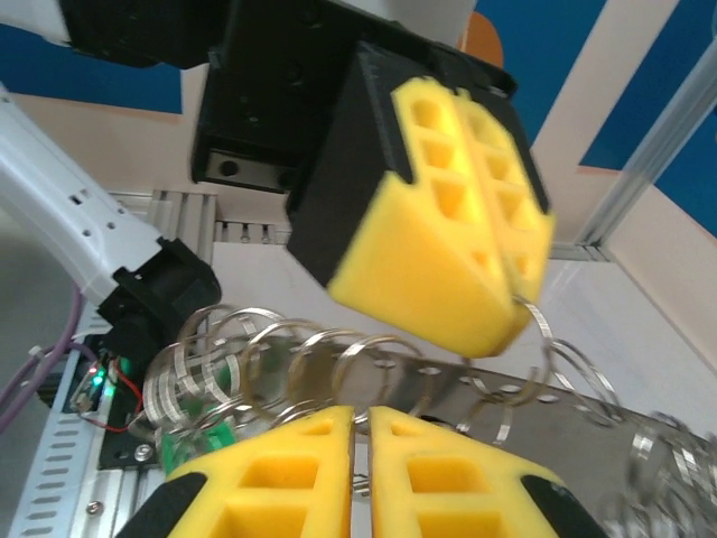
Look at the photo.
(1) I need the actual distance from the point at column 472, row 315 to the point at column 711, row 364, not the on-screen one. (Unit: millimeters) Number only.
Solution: 800
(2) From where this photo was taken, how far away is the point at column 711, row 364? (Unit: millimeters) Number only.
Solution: 673
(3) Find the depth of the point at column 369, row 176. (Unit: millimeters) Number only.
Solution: 92
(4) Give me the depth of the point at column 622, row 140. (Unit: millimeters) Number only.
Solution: 744
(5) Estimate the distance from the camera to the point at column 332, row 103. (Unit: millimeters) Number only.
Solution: 126
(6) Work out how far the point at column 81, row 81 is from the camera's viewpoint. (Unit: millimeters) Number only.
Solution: 527
